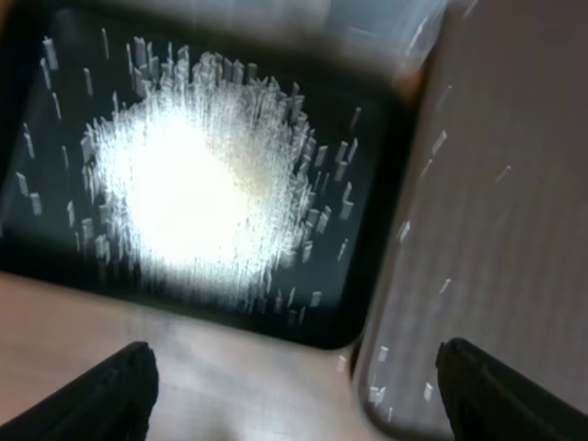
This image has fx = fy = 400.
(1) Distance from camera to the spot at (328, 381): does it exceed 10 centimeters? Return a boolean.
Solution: True
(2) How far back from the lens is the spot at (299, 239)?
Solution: 28.9 centimeters.
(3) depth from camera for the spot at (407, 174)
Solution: 29.5 centimeters.
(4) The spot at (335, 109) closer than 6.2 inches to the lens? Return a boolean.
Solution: False
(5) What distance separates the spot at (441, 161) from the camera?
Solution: 29.9 centimeters.
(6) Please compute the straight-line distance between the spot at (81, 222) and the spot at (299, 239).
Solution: 15.2 centimeters.
